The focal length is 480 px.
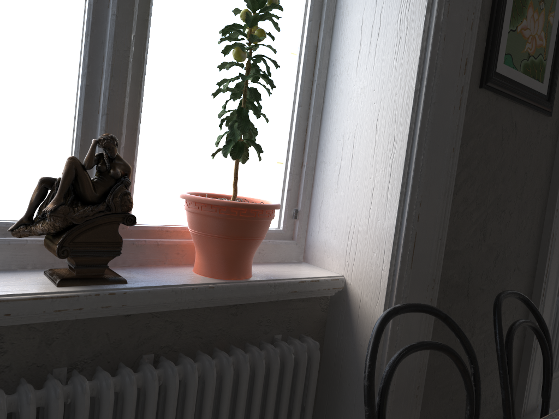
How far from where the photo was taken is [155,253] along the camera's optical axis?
130 centimetres

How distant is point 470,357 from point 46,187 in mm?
1084

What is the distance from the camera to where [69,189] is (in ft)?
3.36

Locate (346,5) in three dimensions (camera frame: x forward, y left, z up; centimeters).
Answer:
(154, -15, 65)

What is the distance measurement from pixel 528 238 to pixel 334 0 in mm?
1160

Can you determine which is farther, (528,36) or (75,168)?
(528,36)

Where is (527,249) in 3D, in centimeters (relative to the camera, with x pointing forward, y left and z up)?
(190, -89, -16)

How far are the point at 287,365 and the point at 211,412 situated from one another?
0.24 metres

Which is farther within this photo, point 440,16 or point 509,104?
point 509,104

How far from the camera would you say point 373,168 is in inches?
56.0

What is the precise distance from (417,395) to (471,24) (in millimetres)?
1117

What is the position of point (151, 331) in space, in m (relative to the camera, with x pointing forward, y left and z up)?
(1.16, 0.36, -0.29)

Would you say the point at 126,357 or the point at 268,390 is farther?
the point at 268,390

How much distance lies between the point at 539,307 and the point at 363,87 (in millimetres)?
1208

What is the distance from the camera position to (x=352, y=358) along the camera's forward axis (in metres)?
1.45

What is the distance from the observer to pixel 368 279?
1418 mm

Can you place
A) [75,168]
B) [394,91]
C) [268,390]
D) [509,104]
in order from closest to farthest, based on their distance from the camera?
1. [75,168]
2. [268,390]
3. [394,91]
4. [509,104]

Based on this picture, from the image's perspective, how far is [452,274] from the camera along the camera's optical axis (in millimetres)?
1579

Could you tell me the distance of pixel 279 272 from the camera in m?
1.41

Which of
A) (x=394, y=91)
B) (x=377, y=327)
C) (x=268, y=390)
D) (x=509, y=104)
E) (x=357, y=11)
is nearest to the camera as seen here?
(x=377, y=327)

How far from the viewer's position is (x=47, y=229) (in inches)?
39.2

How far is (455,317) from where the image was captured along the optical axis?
1629mm

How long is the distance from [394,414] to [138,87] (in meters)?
1.17
